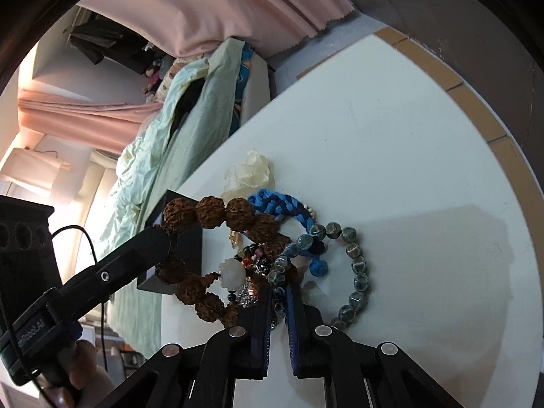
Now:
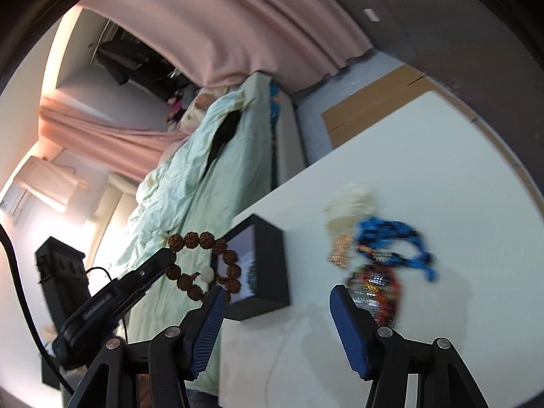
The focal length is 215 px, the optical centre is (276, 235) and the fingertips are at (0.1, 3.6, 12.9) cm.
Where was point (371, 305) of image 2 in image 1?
[249, 294]
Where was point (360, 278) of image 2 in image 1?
[242, 262]
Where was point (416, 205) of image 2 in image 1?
[317, 173]
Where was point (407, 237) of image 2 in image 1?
[294, 215]
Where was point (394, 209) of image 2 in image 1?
[295, 180]
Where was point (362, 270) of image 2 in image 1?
[245, 253]
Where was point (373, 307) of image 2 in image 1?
[250, 297]
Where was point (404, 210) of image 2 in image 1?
[306, 180]
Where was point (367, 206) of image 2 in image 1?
[259, 177]
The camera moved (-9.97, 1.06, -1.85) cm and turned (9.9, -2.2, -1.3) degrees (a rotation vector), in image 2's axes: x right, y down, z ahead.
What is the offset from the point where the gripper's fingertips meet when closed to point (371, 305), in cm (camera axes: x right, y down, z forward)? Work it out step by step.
Same point in image 1: (249, 294)
Lens distortion: too large to triangulate
Estimated depth ~ 17.1 cm
Right of the camera ~ 8.4 cm
Down from the camera ~ 6.2 cm
Offset = (right, down, depth) - fingertips = (8.4, 6.2, 17.1) - (0.1, 3.6, 12.9) = (8.3, 2.6, 4.2) cm
Between the fingers? no
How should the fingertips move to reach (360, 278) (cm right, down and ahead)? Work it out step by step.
Same point in image 1: (242, 262)
Lens distortion: small
Corrected for the turn = (242, 262) rotated by (-9.9, 2.2, 1.3) degrees = (248, 300)
Disparity in x = 248 - 360 = -112 px
Pixels from centre = 248 - 276 = -28 px
Depth = (focal length * move right - pixels from centre * move ahead) / disparity = (215 * (-9.97) - (-28) * (-1.85)) / (-112) = (-2143.55 - 51.8) / (-112) = -2195.35 / (-112) = 19.6 cm
Right of the camera ~ 8.1 cm
Down from the camera ~ 4.2 cm
Offset = (right, down, depth) - fingertips = (8.1, 4.2, 19.6) - (0.1, 3.6, 12.9) = (8.0, 0.6, 6.7) cm
Between the fingers? no
